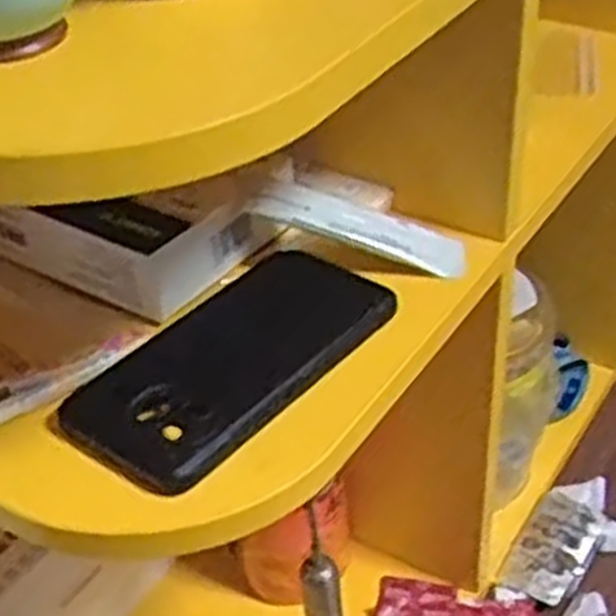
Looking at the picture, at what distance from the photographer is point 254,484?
0.433m

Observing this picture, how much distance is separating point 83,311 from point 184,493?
0.141m

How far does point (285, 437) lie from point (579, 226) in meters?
0.624

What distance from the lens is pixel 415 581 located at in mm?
770

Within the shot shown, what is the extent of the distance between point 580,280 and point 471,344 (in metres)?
0.408

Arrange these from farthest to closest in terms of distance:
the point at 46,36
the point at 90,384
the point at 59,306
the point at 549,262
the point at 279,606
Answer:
the point at 549,262 > the point at 279,606 > the point at 59,306 > the point at 90,384 > the point at 46,36

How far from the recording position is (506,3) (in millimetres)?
501

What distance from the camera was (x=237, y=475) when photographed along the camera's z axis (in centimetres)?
43.6

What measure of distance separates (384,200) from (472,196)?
0.050 metres

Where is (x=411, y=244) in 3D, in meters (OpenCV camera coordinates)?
(0.055, -0.034, 0.546)

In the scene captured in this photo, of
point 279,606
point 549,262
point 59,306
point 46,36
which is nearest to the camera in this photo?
point 46,36

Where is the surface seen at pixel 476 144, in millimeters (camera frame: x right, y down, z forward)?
(92, -89, 565)

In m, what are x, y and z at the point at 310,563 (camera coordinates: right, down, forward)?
(0.001, 0.159, 0.630)

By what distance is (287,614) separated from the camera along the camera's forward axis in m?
0.745

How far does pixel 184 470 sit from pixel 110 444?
3.9 centimetres

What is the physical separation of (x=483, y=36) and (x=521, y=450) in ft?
1.260

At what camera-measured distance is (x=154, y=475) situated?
432 millimetres

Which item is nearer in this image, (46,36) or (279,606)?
(46,36)

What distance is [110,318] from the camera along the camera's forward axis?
52.3 centimetres

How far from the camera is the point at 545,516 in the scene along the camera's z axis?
0.814 metres

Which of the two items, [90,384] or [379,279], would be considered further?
[379,279]

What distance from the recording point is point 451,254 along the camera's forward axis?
0.550 m
